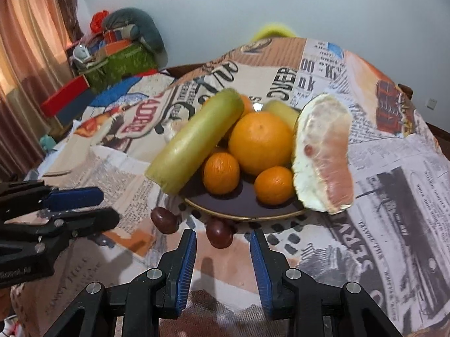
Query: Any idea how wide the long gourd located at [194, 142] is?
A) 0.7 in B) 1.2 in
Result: B) 1.2 in
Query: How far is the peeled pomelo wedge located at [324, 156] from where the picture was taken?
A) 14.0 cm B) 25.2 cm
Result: A) 14.0 cm
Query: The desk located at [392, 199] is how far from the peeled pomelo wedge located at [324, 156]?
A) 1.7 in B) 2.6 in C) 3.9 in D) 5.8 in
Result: C) 3.9 in
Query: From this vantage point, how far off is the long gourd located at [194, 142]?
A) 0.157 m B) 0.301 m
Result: A) 0.157 m
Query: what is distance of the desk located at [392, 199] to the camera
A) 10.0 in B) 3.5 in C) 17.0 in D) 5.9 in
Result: D) 5.9 in
